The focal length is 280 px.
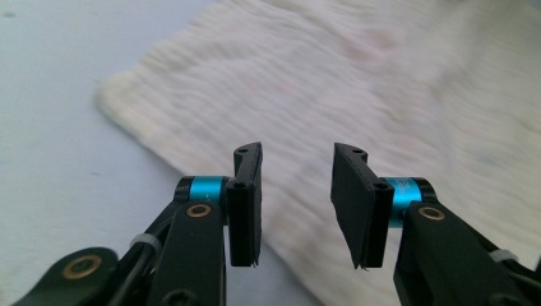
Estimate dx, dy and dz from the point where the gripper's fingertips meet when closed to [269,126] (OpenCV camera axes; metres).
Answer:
(-0.010, -0.023, 0.051)

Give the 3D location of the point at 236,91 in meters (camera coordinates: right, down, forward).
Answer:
(-0.022, -0.039, 0.177)

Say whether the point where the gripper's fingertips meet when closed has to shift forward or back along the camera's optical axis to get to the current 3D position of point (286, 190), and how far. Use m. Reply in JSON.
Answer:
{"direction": "forward", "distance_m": 0.032}

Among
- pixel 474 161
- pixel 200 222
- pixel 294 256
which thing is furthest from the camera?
pixel 474 161

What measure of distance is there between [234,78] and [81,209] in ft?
0.373

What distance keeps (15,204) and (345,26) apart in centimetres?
23.4

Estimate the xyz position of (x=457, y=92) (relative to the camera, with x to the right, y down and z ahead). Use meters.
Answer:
(0.126, -0.041, 0.185)

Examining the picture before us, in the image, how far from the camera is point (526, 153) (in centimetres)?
16.5

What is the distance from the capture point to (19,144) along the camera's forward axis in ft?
0.497

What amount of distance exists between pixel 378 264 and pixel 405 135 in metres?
0.111

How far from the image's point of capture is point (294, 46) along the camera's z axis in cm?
19.9

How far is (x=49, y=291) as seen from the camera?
4.8 centimetres

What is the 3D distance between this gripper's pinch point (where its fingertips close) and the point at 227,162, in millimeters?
51

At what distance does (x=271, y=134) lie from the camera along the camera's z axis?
0.533 feet

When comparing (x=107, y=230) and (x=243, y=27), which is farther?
(x=243, y=27)

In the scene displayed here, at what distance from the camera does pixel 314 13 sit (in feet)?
0.717

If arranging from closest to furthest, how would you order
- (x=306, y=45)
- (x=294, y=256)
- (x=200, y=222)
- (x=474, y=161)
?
1. (x=200, y=222)
2. (x=294, y=256)
3. (x=474, y=161)
4. (x=306, y=45)

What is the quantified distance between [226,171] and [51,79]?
13.1 cm

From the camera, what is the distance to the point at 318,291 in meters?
0.124

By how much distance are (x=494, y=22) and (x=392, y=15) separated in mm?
84

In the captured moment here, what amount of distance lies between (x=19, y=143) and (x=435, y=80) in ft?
0.849

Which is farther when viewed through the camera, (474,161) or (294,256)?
(474,161)

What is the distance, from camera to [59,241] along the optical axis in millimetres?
128

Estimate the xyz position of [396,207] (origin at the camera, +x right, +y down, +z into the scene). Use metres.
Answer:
(0.035, 0.015, 0.076)

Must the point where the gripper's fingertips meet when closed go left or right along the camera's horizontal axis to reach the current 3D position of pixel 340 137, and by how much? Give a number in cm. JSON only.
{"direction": "right", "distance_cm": 3.1}

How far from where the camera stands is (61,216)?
0.440ft

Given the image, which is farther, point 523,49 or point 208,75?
point 523,49
